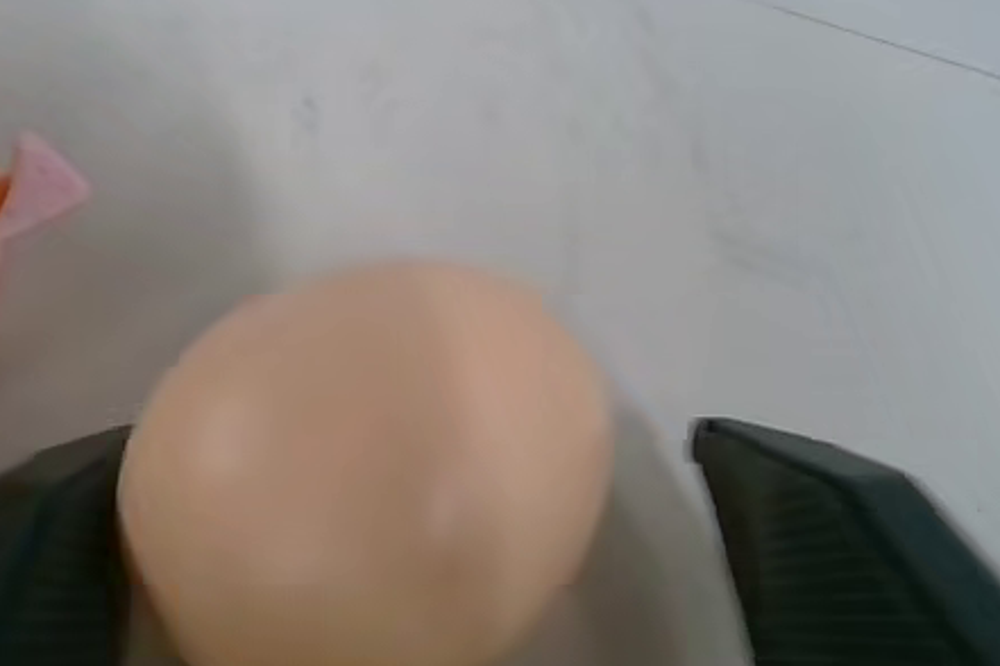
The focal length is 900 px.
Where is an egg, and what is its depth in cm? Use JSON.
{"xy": [363, 481], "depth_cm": 7.3}
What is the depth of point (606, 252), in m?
0.129
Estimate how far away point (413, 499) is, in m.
0.073
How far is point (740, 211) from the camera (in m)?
0.136
